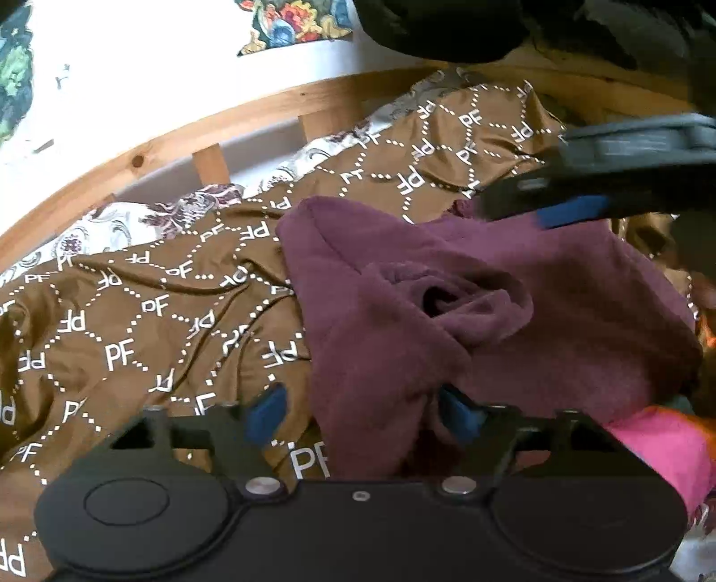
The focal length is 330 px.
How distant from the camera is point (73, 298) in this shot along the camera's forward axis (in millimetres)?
258

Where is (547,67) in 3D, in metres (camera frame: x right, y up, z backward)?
(0.327, 0.425, -0.406)

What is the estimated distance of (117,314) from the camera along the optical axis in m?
0.277

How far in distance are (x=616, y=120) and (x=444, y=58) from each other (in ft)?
1.000

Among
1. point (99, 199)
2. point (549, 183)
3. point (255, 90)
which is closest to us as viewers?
point (549, 183)

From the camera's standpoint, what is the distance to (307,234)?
28.0cm

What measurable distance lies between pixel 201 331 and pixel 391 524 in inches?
10.46

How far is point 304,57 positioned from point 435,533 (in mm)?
666

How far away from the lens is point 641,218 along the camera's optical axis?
0.231m

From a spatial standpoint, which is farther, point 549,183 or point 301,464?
point 301,464

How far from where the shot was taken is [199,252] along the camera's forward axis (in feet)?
1.116

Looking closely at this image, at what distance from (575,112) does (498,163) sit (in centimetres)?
25.3

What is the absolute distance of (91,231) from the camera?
1.120 ft

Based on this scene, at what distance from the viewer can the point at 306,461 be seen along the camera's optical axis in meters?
0.191

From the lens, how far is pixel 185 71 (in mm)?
388

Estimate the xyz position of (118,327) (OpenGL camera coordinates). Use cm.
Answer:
(-24.2, -1.9, -26.9)

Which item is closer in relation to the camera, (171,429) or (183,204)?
(171,429)
